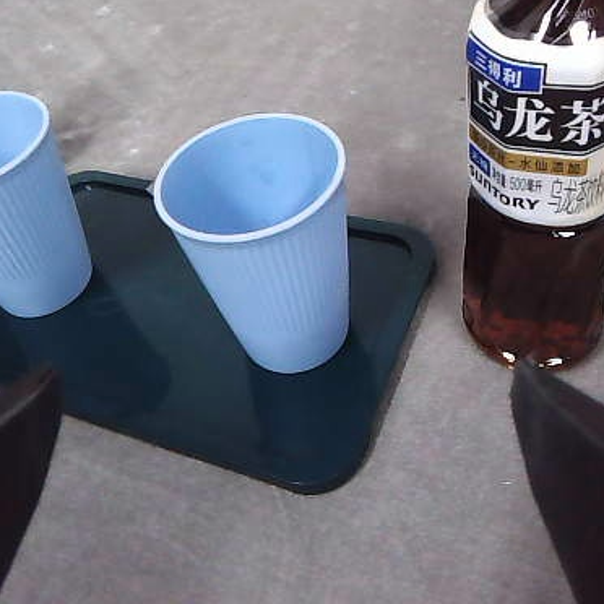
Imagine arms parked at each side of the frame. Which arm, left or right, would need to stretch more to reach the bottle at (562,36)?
left
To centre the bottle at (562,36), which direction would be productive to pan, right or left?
right
